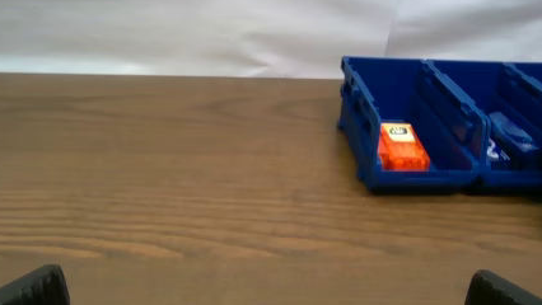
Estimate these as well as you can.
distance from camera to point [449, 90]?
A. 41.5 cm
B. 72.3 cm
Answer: A
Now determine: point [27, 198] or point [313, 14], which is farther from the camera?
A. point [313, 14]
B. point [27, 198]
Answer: A
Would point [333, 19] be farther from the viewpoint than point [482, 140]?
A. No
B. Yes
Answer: B
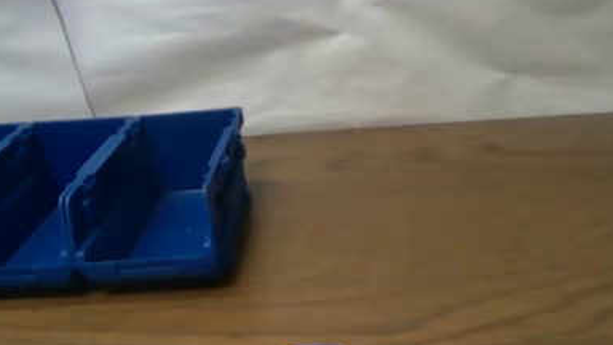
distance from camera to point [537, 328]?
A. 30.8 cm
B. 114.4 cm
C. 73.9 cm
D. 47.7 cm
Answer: A
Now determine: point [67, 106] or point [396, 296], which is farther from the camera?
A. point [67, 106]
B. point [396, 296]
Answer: A
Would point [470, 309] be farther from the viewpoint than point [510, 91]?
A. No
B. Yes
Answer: A
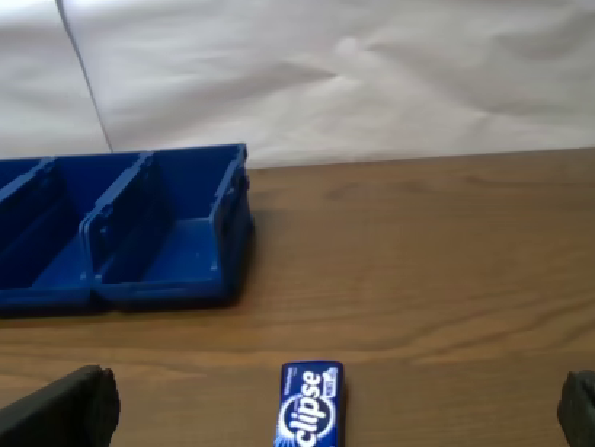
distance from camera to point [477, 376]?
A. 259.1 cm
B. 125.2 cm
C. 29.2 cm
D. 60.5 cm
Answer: C
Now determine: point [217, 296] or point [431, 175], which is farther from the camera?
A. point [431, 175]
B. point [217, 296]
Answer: A
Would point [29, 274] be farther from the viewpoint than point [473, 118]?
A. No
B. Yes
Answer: A
